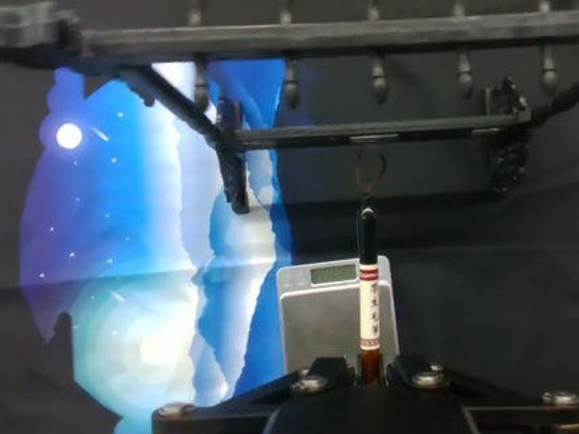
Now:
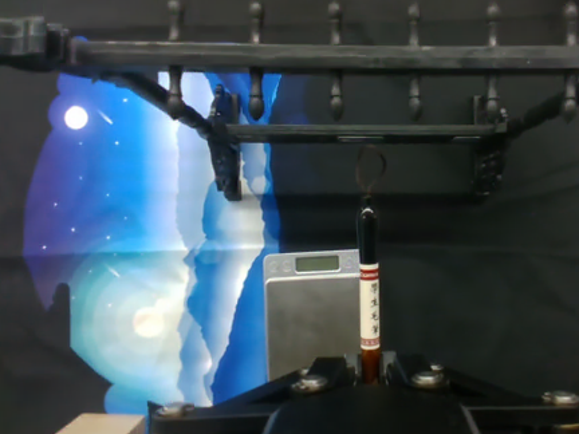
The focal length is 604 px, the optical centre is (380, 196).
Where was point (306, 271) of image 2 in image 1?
[322, 282]
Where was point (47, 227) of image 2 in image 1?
[43, 253]
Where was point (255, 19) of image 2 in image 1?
out of view
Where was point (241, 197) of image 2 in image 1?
[249, 209]
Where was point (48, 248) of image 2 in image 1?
[46, 276]
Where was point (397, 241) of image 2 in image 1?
[414, 245]
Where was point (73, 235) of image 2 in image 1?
[71, 260]
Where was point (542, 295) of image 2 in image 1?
[567, 292]
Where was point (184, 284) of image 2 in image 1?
[193, 305]
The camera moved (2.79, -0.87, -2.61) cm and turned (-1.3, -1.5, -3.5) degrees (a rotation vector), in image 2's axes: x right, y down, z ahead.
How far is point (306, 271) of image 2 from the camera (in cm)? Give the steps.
Match in image 1: (322, 282)
Lens distortion: small
With the camera's turn undone = (322, 282) rotated by (1.3, 1.5, 3.5) degrees = (333, 265)
Parallax in x = 333 - 306 = 27 px
Pixels from centre = 333 - 380 = -47 px
Depth = (focal length × move right - pixels from centre × move ahead) / parallax = (604 × 2.79 - (-47) × (-2.61)) / 27 = (1685.16 - 122.67) / 27 = 1562.49 / 27 = 57.9 cm
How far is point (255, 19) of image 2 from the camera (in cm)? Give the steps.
Match in image 1: out of view, so can't triangulate
Depth ≈ 26.9 cm
